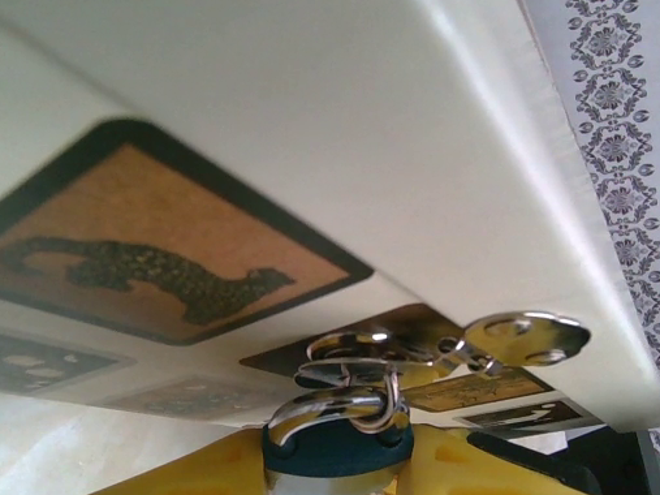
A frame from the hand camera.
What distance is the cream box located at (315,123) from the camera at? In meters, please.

Estimated at 0.036 meters.

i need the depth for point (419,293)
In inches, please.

2.2 inches or so.

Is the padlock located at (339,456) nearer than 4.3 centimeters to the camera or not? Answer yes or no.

No.

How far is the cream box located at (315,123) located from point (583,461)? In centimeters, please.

It comes to 16.6 centimeters.

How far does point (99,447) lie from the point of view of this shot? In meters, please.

Looks like 0.135 meters.

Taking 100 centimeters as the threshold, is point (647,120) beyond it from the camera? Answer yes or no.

No.

